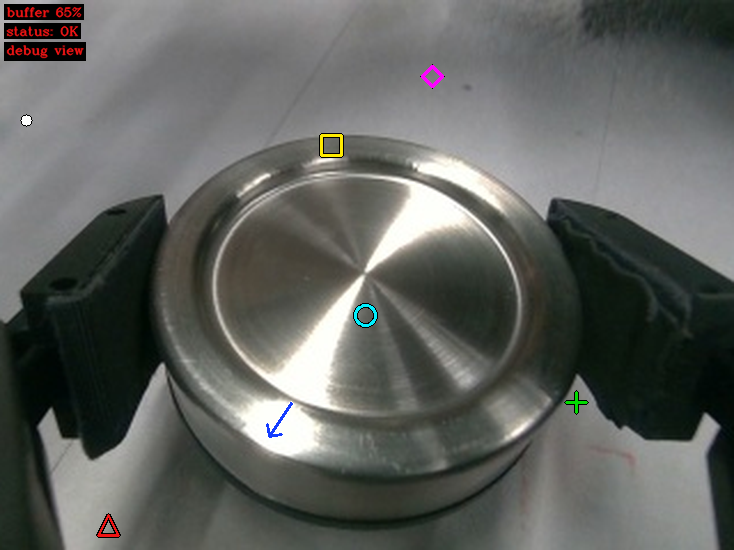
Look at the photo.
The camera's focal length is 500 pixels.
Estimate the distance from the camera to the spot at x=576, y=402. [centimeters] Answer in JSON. {"value_cm": 11}
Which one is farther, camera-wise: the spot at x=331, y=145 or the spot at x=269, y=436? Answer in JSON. {"value": "spot at x=331, y=145"}
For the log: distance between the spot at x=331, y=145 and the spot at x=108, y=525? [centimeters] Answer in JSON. {"value_cm": 9}
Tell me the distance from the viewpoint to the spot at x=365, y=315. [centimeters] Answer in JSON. {"value_cm": 8}
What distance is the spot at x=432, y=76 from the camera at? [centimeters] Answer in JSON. {"value_cm": 16}
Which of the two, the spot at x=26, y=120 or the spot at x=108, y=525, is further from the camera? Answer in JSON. {"value": "spot at x=26, y=120"}
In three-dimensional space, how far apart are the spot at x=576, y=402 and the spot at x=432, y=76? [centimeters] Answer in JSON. {"value_cm": 11}
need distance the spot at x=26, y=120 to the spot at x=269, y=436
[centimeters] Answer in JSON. {"value_cm": 13}
